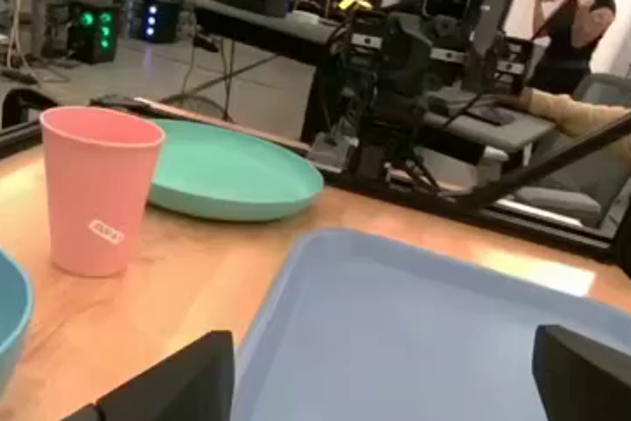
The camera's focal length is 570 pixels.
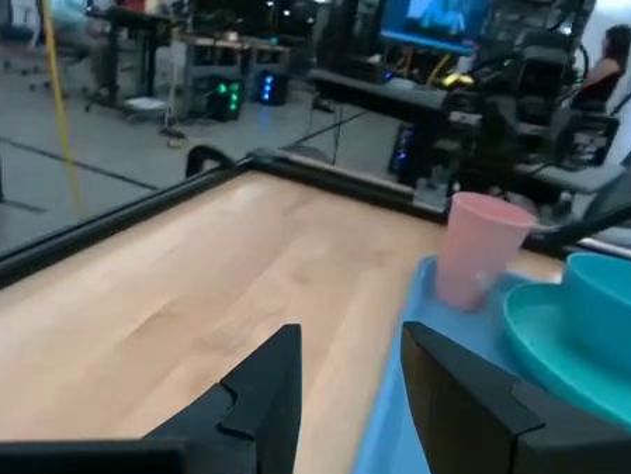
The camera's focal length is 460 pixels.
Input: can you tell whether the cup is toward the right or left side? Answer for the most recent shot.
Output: Right.
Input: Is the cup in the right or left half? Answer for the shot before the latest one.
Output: Left.
